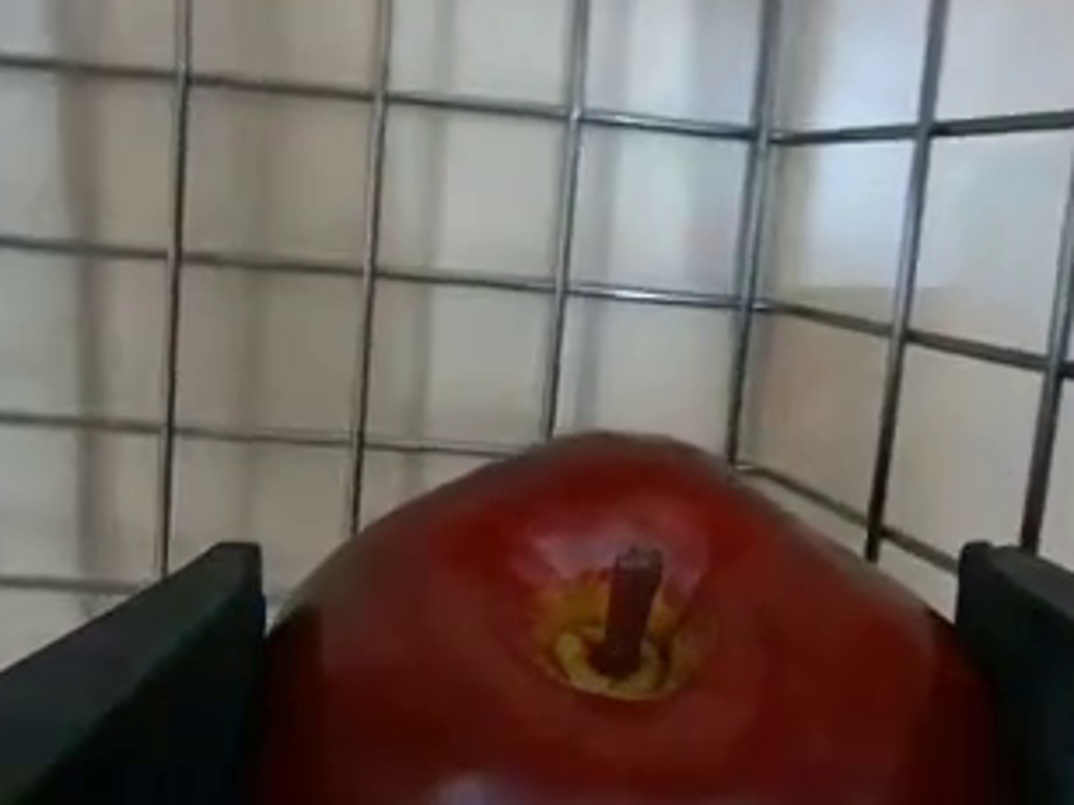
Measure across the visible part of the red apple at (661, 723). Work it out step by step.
True size ~ 5.8 cm
Endpoints: (262, 726), (986, 721)
Size in the image = sqrt((986 - 262)**2 + (726 - 721)**2) = 724 px
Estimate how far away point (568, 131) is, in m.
0.17
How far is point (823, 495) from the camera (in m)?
0.18
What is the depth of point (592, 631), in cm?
9.7
